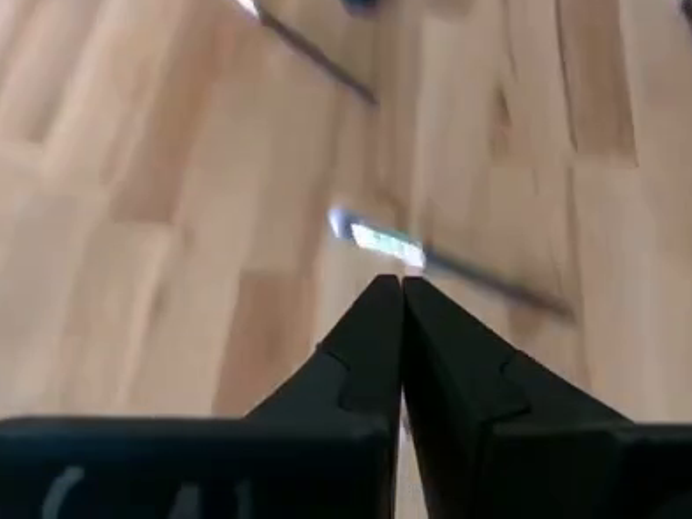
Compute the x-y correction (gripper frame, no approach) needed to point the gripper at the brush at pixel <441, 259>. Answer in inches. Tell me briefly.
Go 1.4 in to the right and 3.0 in down.

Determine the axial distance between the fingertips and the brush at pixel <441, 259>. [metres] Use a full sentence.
Along the tool axis, the brush at pixel <441, 259> sits beyond the tool tip by 0.185 m.

